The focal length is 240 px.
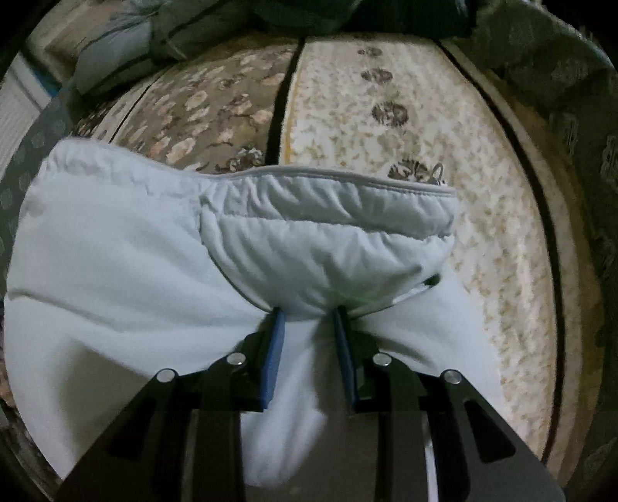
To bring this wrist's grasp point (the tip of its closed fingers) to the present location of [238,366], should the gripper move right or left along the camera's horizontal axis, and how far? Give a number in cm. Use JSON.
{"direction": "left", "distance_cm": 2.6}

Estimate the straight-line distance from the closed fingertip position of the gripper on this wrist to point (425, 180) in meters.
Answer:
0.166

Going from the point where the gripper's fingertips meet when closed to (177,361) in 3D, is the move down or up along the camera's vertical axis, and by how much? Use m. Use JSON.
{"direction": "down", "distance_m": 0.020}

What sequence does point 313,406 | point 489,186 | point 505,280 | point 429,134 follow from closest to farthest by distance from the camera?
point 313,406 < point 505,280 < point 489,186 < point 429,134

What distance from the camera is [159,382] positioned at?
2.31 inches

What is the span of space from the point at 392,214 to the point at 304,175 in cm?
4.7

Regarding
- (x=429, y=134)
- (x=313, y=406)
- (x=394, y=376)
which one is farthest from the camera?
(x=429, y=134)

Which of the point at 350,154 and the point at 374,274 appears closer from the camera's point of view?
the point at 374,274

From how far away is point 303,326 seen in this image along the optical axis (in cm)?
12.9

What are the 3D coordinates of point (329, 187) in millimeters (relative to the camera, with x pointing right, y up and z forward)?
(9, 33, 113)

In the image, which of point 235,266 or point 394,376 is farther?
point 235,266

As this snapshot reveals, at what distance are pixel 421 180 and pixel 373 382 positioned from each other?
0.191 metres

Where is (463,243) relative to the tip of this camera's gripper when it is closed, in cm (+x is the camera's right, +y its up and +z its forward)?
(13.0, 4.6, 4.4)

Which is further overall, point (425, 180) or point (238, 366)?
point (425, 180)

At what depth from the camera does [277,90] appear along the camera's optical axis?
27.2cm

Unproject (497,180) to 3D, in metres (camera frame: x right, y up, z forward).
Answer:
(0.194, 0.076, 0.181)

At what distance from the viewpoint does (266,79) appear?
11.37 inches

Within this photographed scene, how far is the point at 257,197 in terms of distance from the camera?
12.2 centimetres

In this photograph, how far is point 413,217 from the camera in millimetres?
108

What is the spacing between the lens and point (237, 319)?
4.91 inches

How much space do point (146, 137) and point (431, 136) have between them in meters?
0.414

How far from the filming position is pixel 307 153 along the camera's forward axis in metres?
0.227

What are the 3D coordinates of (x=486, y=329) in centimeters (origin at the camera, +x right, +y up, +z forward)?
(14.3, -6.1, 14.8)

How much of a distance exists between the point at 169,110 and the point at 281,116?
23.6cm

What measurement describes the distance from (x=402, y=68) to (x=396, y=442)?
16.85 inches

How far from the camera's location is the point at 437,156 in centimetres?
20.4

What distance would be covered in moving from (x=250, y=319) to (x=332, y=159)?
0.170 metres
